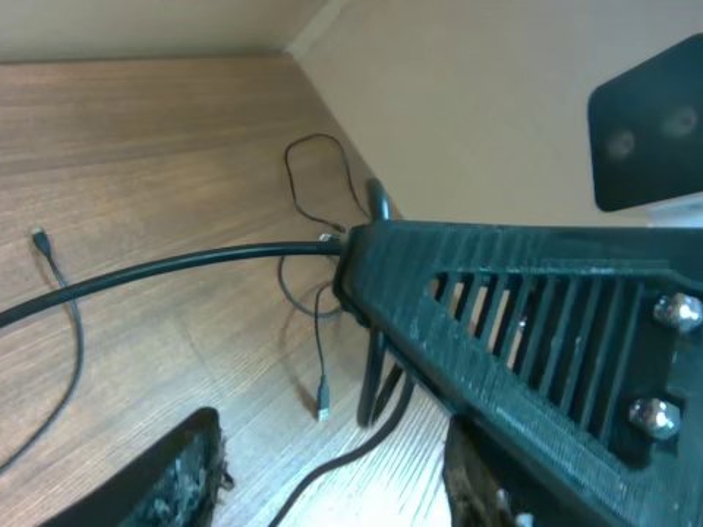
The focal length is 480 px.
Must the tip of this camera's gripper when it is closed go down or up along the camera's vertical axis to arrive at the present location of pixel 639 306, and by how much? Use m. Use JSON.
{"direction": "up", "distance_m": 0.025}

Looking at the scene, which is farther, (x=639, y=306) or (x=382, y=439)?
(x=382, y=439)

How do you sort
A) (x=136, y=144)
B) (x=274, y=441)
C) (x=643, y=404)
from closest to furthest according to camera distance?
(x=643, y=404), (x=274, y=441), (x=136, y=144)

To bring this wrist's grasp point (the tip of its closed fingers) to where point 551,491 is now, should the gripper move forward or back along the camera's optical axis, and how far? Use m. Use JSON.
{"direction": "back", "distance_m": 0.031}

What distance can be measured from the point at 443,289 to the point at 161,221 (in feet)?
1.474

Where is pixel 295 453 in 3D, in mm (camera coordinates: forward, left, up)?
(477, 57, -191)

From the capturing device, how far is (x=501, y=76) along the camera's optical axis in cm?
67.4

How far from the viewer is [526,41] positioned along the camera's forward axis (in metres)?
0.644

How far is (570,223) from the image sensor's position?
70.1cm

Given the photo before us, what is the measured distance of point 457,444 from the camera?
86 millimetres

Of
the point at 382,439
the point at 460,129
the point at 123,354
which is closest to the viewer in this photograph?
the point at 123,354

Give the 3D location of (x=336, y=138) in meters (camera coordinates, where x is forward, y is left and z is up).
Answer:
(0.792, 0.026, 0.208)

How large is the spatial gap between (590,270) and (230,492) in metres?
0.407

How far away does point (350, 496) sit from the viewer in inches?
19.63

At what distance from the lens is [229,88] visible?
0.657 metres

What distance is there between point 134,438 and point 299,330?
218 millimetres

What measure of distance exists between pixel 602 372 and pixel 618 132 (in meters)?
0.086

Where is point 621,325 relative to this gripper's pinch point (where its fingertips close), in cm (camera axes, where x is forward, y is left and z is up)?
(0.1, -5.7, 2.1)

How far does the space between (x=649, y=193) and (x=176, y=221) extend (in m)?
0.453

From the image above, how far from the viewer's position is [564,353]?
0.096 m

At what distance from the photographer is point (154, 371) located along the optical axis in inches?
16.27

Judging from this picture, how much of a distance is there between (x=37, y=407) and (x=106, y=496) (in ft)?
1.167

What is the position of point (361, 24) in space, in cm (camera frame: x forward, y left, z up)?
(74.0, -1.5, 37.4)

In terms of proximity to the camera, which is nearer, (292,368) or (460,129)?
(292,368)

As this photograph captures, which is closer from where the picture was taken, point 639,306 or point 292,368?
point 639,306

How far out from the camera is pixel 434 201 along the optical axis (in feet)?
2.585

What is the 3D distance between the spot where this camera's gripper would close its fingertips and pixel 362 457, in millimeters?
475
